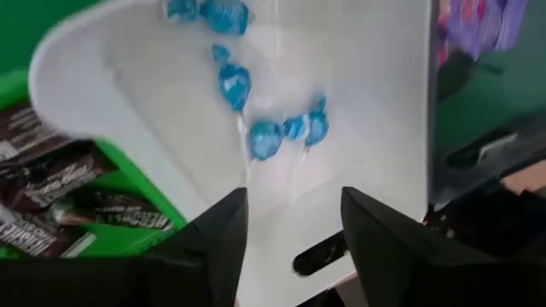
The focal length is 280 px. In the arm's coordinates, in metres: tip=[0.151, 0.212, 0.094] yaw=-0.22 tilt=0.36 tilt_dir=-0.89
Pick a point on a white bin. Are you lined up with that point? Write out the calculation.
White bin: at (358, 101)
Where the gripper would land: (248, 107)
Offset right in the image ≈ 0.082 m
Offset up in the image ≈ -0.003 m
Image right, in the arm's axes = (cos(yaw), sin(yaw)) = (cos(-0.22), sin(-0.22)) = (0.976, -0.218)
Image up, in the arm's axes = (-sin(yaw), cos(yaw)) = (0.218, 0.976)
Move = offset right × image right + offset up × image up = 0.082 × (0.976, -0.218) + (-0.003) × (0.218, 0.976) = (0.079, -0.021) m
Target = tip + move = (0.151, 0.212) + (0.079, -0.021) = (0.230, 0.191) m
Distance to move = √(0.079² + (-0.021)²) = 0.082 m
Lined up (within 0.02 m)? 0.082 ≥ 0.02, so no
